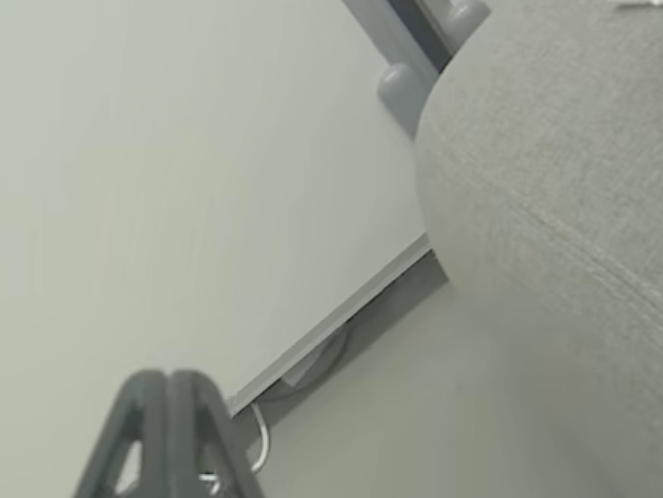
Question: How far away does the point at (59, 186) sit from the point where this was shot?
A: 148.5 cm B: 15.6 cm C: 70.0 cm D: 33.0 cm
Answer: C

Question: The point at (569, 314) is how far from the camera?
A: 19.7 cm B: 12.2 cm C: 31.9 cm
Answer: C

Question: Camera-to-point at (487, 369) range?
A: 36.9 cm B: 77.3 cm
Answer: B

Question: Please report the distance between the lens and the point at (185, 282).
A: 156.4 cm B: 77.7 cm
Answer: B

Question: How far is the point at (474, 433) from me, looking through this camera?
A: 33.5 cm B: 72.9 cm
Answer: B

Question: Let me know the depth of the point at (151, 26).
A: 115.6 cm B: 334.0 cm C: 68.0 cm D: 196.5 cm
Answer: C

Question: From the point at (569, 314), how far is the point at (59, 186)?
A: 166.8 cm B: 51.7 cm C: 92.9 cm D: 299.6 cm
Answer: B

